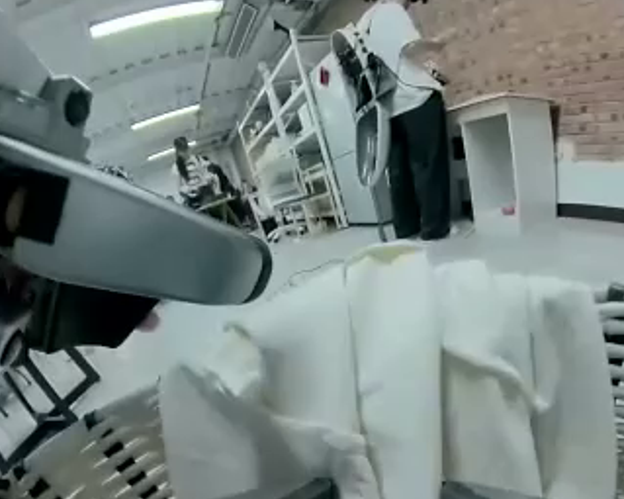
### How far does the camera sit from the spot at pixel <581, 114>?
1.31 m

### How far apart, point to point, are the spot at pixel <133, 163> and the spot at pixel <445, 126>?
6.24 m

### When you look at this photo, can you tell me which of the two, the spot at pixel <445, 126> or the spot at pixel <194, 83>, is positioned farther away from the camera that took it?
The spot at pixel <194, 83>

### Tell me the distance between the camera and the spot at pixel <376, 200>.
2.58 m

### Find the depth of the spot at pixel <605, 161>.
1.23 m

